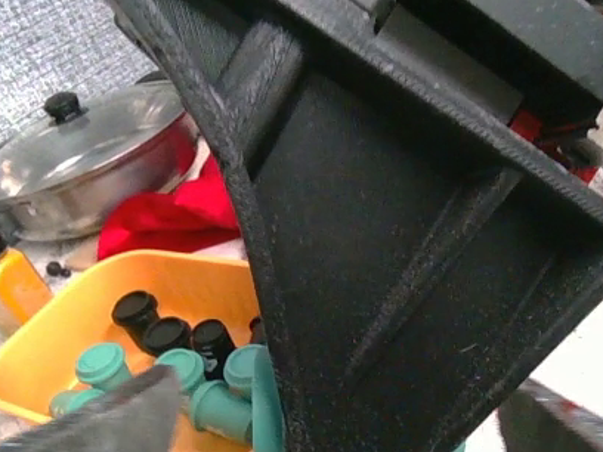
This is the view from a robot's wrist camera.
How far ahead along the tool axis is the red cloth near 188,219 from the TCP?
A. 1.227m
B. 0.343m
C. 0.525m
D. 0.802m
B.

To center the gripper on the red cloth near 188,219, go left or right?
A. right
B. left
B.

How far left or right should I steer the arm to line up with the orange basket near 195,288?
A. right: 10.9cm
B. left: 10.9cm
B.

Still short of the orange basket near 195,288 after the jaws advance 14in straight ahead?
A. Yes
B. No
B.

